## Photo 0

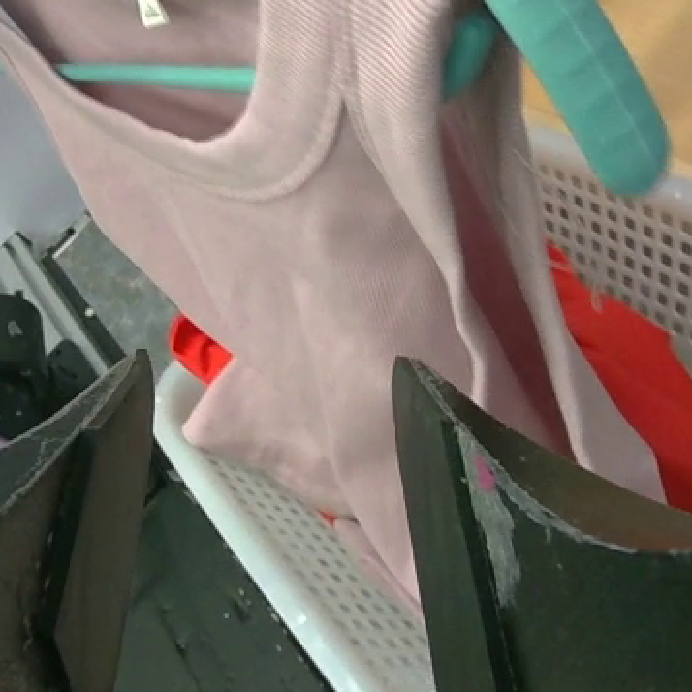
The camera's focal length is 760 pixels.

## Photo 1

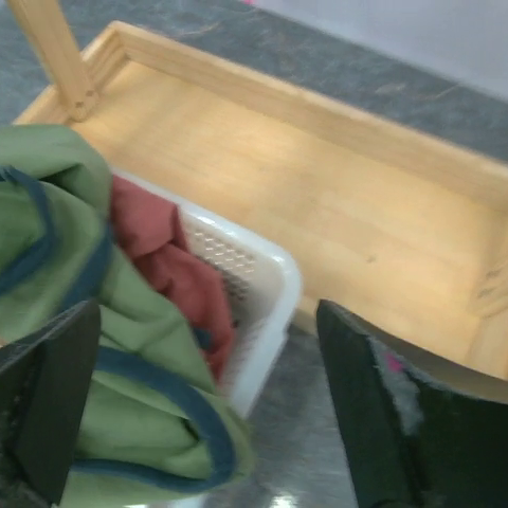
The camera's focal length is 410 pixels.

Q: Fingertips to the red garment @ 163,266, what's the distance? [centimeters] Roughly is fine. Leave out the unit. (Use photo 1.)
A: 20
